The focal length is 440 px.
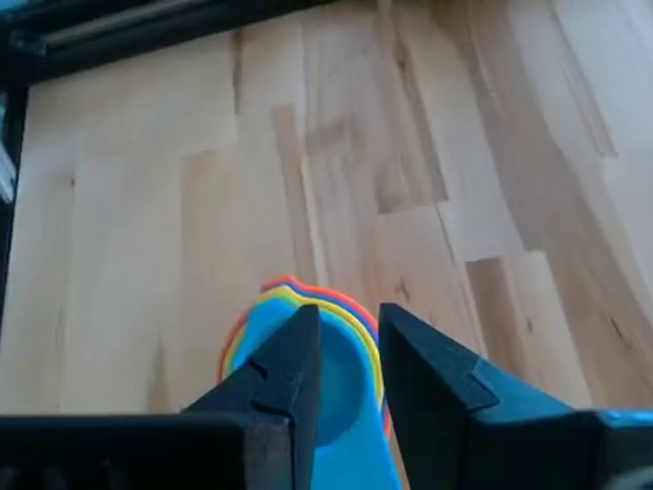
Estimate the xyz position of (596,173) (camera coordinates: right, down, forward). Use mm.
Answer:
(159, -42, 263)

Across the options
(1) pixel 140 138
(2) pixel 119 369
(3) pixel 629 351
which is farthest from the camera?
(1) pixel 140 138

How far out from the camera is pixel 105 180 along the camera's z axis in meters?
0.33

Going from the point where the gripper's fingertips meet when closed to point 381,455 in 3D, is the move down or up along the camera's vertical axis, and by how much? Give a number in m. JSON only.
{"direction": "down", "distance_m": 0.064}

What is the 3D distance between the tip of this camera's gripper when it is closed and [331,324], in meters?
0.09

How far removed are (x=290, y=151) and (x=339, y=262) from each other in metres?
0.09

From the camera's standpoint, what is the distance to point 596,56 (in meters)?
0.29

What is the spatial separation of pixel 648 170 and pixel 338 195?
7.11 inches

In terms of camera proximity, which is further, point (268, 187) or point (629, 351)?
point (268, 187)

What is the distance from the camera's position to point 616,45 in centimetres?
28.7

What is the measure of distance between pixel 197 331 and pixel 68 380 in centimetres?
9.4

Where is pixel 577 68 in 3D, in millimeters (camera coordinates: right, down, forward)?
(161, -113, 287)

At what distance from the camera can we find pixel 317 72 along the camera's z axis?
1.054 ft

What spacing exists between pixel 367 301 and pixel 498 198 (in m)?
0.10

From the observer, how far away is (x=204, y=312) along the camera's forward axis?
0.28 m

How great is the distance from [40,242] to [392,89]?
280 mm

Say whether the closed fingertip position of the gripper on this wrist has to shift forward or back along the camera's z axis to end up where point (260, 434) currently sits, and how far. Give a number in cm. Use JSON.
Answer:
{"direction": "back", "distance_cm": 7.1}

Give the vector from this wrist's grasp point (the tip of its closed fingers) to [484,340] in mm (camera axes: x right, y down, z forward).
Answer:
(80, 34, 135)

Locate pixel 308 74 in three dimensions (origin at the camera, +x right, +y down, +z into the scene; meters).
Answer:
(-0.014, -0.125, 0.322)

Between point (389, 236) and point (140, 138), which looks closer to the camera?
point (389, 236)

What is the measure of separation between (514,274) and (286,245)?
137 millimetres

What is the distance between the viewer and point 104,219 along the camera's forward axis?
31.4 centimetres

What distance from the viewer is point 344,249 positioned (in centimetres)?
27.5

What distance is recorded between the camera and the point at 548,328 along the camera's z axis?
0.791 feet

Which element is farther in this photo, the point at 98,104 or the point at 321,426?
the point at 98,104

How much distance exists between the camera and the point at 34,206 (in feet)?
1.08

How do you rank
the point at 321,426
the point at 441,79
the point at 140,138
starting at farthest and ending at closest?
1. the point at 140,138
2. the point at 441,79
3. the point at 321,426
